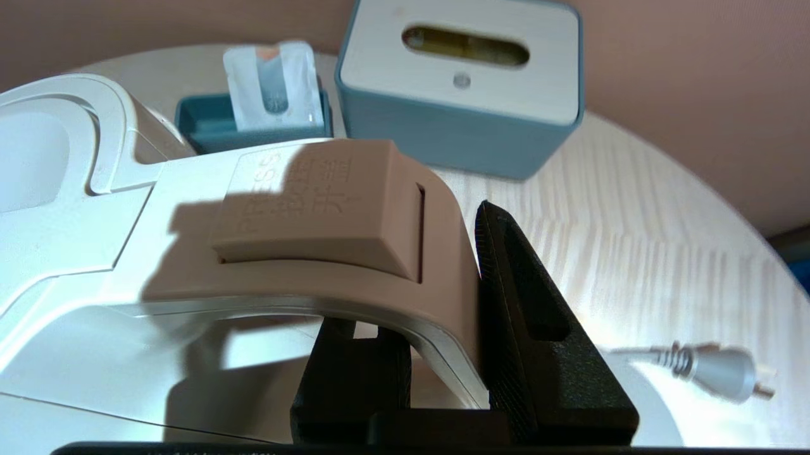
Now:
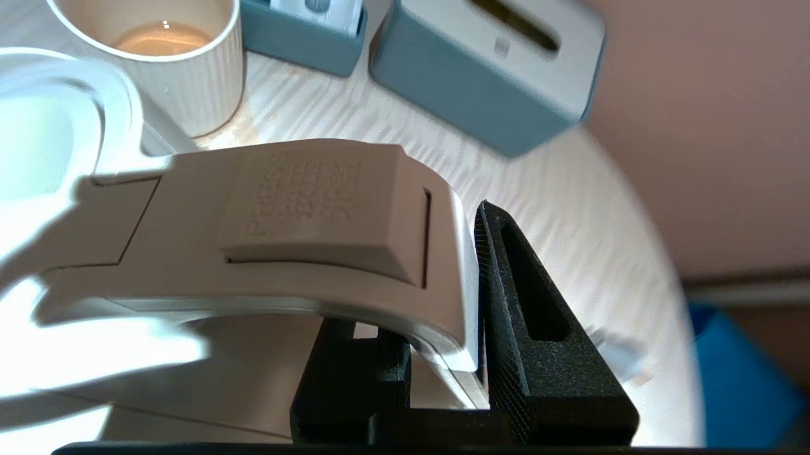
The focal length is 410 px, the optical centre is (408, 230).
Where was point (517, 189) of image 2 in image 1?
[541, 211]
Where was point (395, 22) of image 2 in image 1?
[346, 100]
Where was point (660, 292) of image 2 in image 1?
[758, 275]
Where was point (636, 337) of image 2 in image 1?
[741, 341]
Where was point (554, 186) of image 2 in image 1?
[584, 194]
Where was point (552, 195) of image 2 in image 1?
[584, 204]
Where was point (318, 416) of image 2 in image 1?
on the gripper
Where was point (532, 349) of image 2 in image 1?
on the gripper
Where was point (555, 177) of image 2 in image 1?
[582, 183]
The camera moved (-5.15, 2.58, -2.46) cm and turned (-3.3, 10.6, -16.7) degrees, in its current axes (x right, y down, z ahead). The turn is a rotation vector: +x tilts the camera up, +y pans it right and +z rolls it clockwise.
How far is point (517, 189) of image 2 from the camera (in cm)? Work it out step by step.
In image 1: (541, 211)
Lens distortion: small
Corrected for the turn = (541, 211) rotated by (3.3, -10.6, 16.7) degrees = (465, 216)
Disparity in x = 465 − 517 = -52 px
Pixels from centre = 465 − 408 = 57 px
Depth = (focal length × move right − pixels from centre × move ahead) ÷ disparity = (410 × (-5.15) − 57 × (-2.46)) ÷ (-52) = (-2111.5 − (-140.22)) ÷ (-52) = -1971.28 ÷ (-52) = 37.9 cm
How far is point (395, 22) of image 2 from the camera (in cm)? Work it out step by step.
In image 1: (346, 100)
Lens distortion: small
Corrected for the turn = (346, 100) rotated by (3.3, -10.6, 16.7) degrees = (311, 44)
Disparity in x = 311 − 395 = -84 px
Pixels from centre = 311 − 408 = -97 px
Depth = (focal length × move right − pixels from centre × move ahead) ÷ disparity = (410 × (-5.15) − (-97) × (-2.46)) ÷ (-84) = (-2111.5 − 238.62) ÷ (-84) = -2350.12 ÷ (-84) = 28.0 cm
